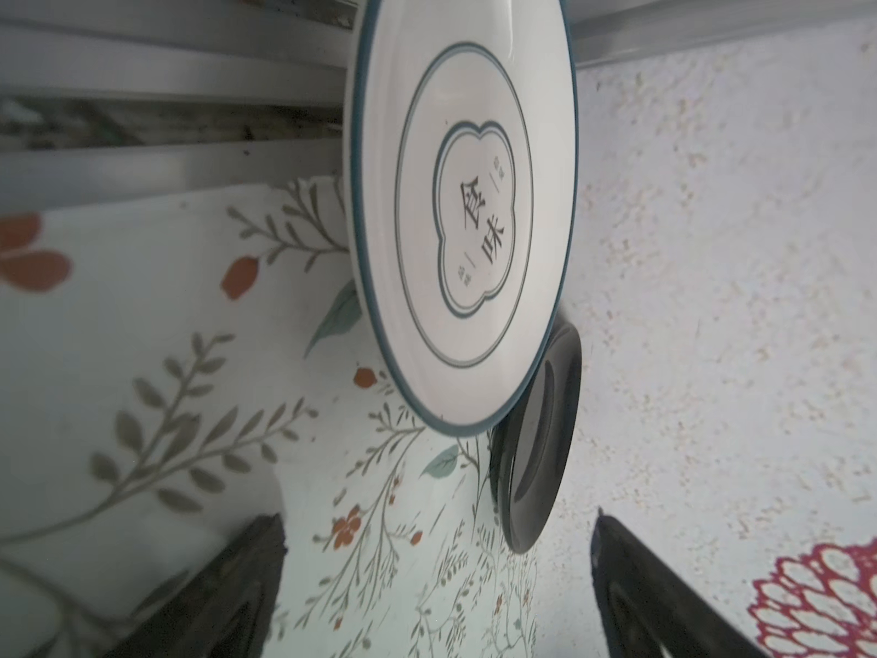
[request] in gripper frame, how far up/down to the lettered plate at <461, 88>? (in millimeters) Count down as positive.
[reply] -100
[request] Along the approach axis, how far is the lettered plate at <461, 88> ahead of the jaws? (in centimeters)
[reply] 8.8
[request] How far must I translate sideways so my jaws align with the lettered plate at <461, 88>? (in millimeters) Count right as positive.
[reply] 11
